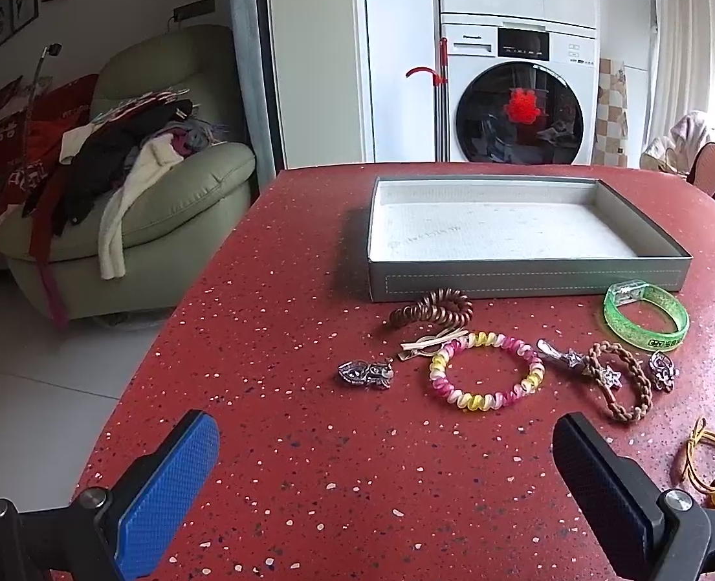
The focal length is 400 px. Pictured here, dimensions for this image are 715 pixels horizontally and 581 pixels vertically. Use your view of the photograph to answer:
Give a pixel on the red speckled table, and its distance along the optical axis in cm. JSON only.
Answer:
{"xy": [314, 536], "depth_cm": 15.9}

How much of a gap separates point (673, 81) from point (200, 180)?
1581 millimetres

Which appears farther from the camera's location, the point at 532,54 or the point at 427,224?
the point at 532,54

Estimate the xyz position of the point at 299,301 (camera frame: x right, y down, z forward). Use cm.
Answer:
(-4.7, 0.9, 32.6)

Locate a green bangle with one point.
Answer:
(646, 317)

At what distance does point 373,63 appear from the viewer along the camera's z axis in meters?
1.301

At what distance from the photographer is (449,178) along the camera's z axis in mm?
459

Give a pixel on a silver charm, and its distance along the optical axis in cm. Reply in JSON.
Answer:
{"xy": [366, 374], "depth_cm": 23.8}

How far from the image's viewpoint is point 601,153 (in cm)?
134.3

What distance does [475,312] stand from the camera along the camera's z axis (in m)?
0.289

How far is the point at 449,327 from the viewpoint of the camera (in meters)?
0.274

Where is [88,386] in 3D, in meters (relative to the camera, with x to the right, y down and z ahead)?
(-0.860, 0.296, 1.032)

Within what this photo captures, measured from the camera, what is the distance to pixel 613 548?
61 millimetres

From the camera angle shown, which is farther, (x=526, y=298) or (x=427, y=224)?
(x=427, y=224)

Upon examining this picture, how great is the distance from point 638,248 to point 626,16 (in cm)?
155.2

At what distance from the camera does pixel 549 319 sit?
0.274 m

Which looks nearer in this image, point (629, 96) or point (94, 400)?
point (94, 400)

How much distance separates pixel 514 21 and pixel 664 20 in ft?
1.936

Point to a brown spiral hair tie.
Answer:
(431, 308)

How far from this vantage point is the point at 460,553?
144mm

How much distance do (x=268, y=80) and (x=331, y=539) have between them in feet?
4.102
